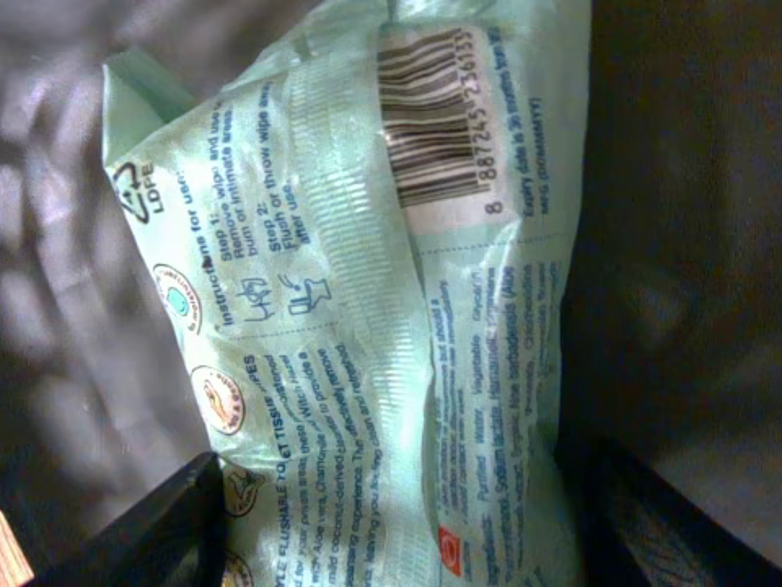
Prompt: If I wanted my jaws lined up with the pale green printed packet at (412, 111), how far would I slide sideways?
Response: 0.3 cm right

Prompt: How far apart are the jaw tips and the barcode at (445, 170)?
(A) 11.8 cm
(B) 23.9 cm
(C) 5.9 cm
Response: (C)

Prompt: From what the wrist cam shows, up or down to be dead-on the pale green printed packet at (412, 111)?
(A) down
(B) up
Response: (B)

